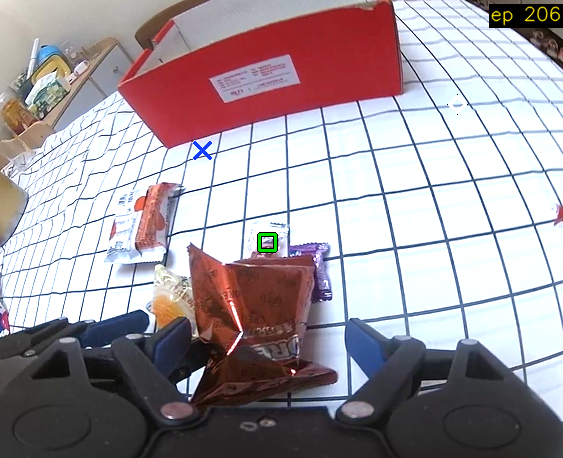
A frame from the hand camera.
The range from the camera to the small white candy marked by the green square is 0.226 metres.
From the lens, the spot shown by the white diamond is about 0.245 metres away.
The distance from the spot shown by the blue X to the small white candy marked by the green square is 0.155 metres.
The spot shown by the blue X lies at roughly 0.321 metres from the camera.
